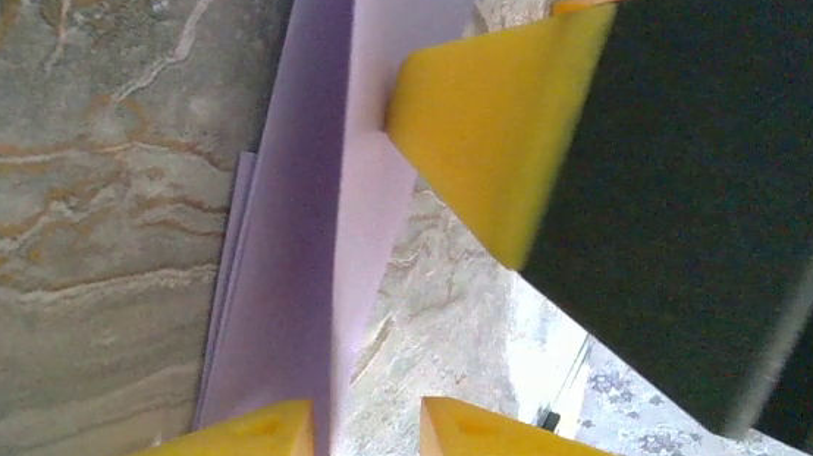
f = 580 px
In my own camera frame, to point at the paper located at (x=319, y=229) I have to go up.
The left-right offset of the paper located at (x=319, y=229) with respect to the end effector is 0.9 cm left.
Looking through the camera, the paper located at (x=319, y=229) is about 11.1 cm away.
